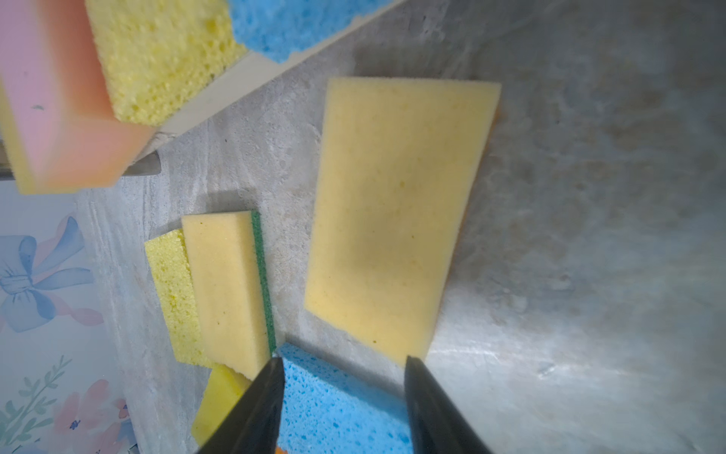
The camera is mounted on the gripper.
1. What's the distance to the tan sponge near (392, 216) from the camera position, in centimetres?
Approximately 11.1 cm.
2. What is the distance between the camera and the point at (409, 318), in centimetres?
About 11.4 cm from the camera.
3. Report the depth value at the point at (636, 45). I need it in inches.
3.2 in.
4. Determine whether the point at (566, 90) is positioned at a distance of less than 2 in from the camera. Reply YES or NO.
NO
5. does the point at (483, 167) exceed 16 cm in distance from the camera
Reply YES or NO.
NO
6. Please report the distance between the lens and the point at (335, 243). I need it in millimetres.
Roughly 130 mm.
